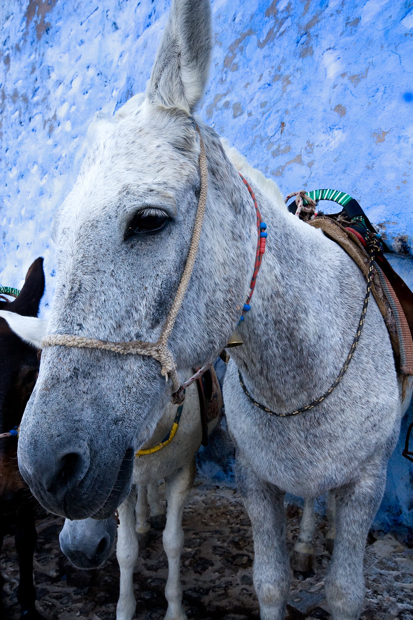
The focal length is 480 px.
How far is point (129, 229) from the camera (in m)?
0.645
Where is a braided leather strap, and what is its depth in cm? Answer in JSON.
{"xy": [372, 255], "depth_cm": 107.7}
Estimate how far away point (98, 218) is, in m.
0.628
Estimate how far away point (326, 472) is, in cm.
90.6
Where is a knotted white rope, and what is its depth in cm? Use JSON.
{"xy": [173, 312], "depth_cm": 66.1}
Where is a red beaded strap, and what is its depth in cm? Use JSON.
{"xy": [259, 245], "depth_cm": 78.7}
